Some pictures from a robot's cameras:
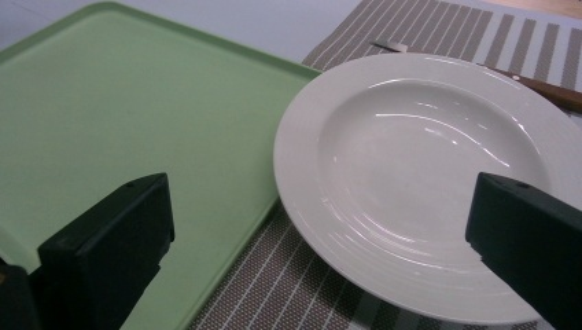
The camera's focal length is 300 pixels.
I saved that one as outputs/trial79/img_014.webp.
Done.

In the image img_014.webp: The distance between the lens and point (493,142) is 9 inches.
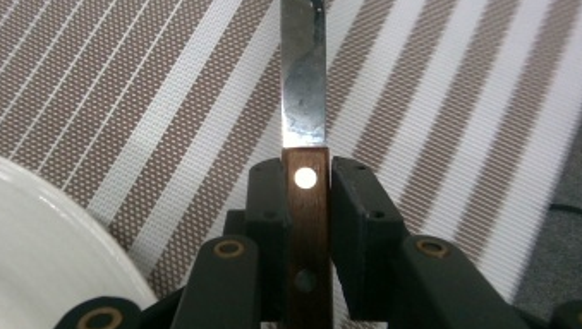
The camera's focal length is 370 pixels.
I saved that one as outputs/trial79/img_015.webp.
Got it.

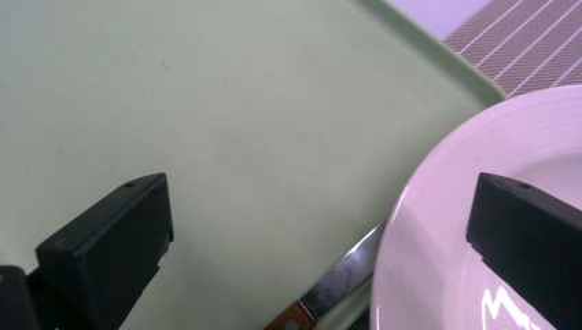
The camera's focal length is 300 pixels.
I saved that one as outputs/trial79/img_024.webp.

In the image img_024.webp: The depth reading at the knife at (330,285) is 6 inches.
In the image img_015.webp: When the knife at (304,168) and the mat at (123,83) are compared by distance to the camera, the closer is the knife.
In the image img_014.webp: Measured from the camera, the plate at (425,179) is 9 inches away.
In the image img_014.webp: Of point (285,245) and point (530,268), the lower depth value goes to point (530,268).
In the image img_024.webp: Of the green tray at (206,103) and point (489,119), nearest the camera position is point (489,119).
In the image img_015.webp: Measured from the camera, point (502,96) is 6 inches away.
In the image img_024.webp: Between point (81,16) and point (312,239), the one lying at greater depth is point (81,16).
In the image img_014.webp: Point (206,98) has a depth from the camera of 12 inches.
